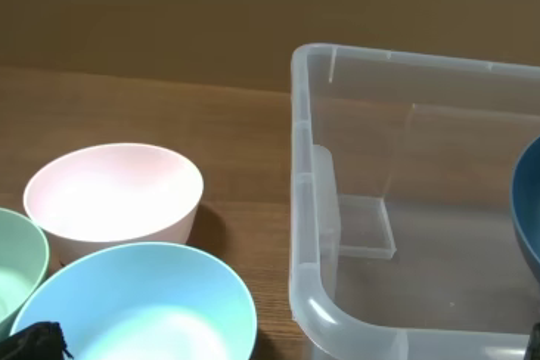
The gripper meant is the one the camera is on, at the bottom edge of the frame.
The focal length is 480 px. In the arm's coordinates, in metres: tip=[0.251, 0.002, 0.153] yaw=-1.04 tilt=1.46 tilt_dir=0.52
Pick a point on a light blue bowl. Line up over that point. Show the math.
Light blue bowl: pixel (151, 303)
Going straight down, the gripper lands: below the picture
Error right in the picture ≈ -0.074 m
Error up in the picture ≈ 0.146 m
Picture right, in the arm's axes = (cos(yaw), sin(yaw)) = (cos(-1.04), sin(-1.04)) = (0.506, -0.862)
Picture up, in the arm's axes = (-sin(yaw), cos(yaw)) = (0.862, 0.506)
Move = error right × picture right + error up × picture up = -0.074 × (0.506, -0.862) + 0.146 × (0.862, 0.506) = (0.088, 0.138) m
Target = tip + move = (0.251, 0.002) + (0.088, 0.138) = (0.339, 0.140) m
Length of the move = √(0.088² + 0.138²) = 0.164 m
Lined up already (within 0.02 m)? 0.164 ≥ 0.02, so no
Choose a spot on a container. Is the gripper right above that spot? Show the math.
Container: pixel (419, 303)
Going straight down, the gripper lands: below the picture
Error right in the picture ≈ 0.103 m
Error up in the picture ≈ 0.171 m
Picture right, in the arm's axes = (cos(yaw), sin(yaw)) = (cos(-1.04), sin(-1.04)) = (0.506, -0.862)
Picture up, in the arm's axes = (-sin(yaw), cos(yaw)) = (0.862, 0.506)
Move = error right × picture right + error up × picture up = 0.103 × (0.506, -0.862) + 0.171 × (0.862, 0.506) = (0.200, -0.002) m
Target = tip + move = (0.251, 0.002) + (0.200, -0.002) = (0.451, 0.000) m
Length of the move = √(0.200² + (-0.002)²) = 0.200 m
Lined up (within 0.02 m)? 0.200 ≥ 0.02, so no
